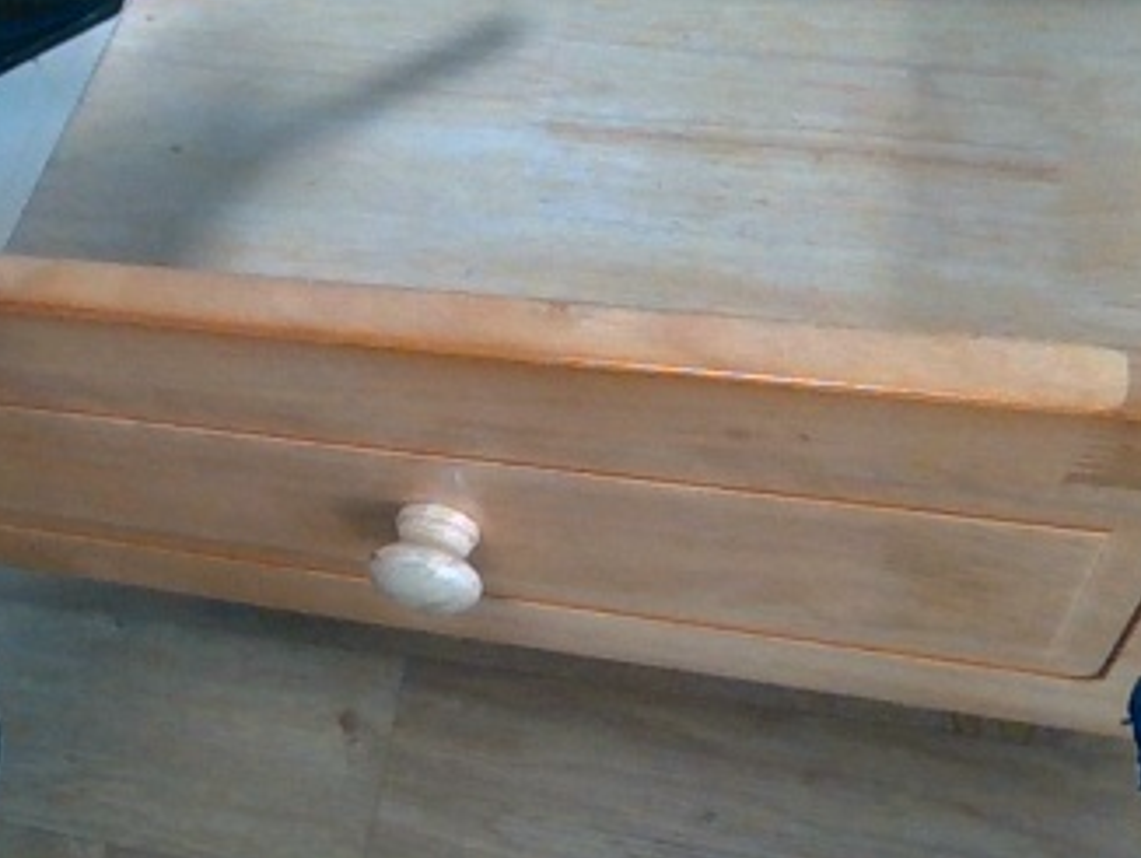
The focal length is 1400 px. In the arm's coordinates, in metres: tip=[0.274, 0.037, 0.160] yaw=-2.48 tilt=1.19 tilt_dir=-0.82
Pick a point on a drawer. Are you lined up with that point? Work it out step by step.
Drawer: pixel (708, 113)
Where the gripper would land if lowered vertically: below the image
Error right in the image ≈ 0.032 m
Error up in the image ≈ 0.268 m
Image right, in the arm's axes = (cos(yaw), sin(yaw)) = (cos(-2.48), sin(-2.48)) = (-0.789, -0.614)
Image up, in the arm's axes = (-sin(yaw), cos(yaw)) = (0.614, -0.789)
Move = error right × image right + error up × image up = 0.032 × (-0.789, -0.614) + 0.268 × (0.614, -0.789) = (0.139, -0.231) m
New position = tip + move = (0.274, 0.037) + (0.139, -0.231) = (0.413, -0.194) m
Distance to move = √(0.139² + (-0.231)²) = 0.270 m
Lined up (within 0.02 m)? 0.270 ≥ 0.02, so no
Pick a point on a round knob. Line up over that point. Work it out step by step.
Round knob: pixel (428, 555)
Where the gripper would land if lowered vertically: below the image
Error right in the image ≈ -0.043 m
Error up in the image ≈ 0.108 m
Image right, in the arm's axes = (cos(yaw), sin(yaw)) = (cos(-2.48), sin(-2.48)) = (-0.789, -0.614)
Image up, in the arm's axes = (-sin(yaw), cos(yaw)) = (0.614, -0.789)
Move = error right × image right + error up × image up = -0.043 × (-0.789, -0.614) + 0.108 × (0.614, -0.789) = (0.100, -0.059) m
New position = tip + move = (0.274, 0.037) + (0.100, -0.059) = (0.374, -0.022) m
Distance to move = √(0.100² + (-0.059)²) = 0.116 m
Lined up already (within 0.02 m)? 0.116 ≥ 0.02, so no
